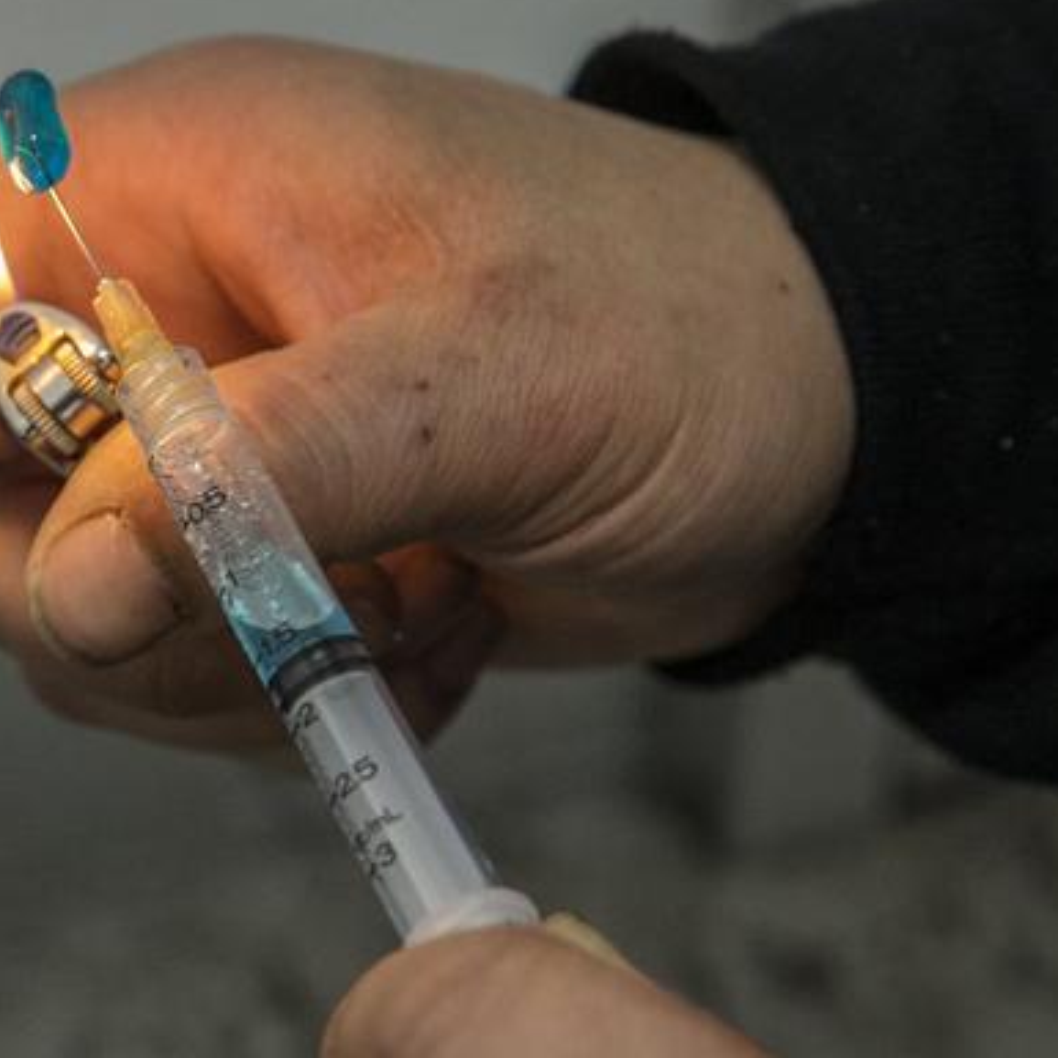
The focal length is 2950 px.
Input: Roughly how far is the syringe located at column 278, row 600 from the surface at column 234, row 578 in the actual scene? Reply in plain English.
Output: The distance separating the syringe located at column 278, row 600 and the surface at column 234, row 578 is roughly 0.6 centimeters.
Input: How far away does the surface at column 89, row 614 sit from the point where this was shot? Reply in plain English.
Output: The surface at column 89, row 614 sits 35.7 centimeters from the camera.
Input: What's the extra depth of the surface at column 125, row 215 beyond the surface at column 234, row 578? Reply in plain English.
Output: The front-to-back separation from the surface at column 234, row 578 back to the surface at column 125, row 215 is 7.4 centimeters.
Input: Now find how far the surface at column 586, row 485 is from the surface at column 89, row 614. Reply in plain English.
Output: The surface at column 586, row 485 lies at a distance from the surface at column 89, row 614 of about 7.9 centimeters.
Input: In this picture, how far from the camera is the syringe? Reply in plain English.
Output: Relative to the camera, the syringe sits at a depth of 35.3 centimeters.
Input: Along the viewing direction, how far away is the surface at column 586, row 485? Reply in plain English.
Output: From the lens, the surface at column 586, row 485 is about 40.3 centimeters away.
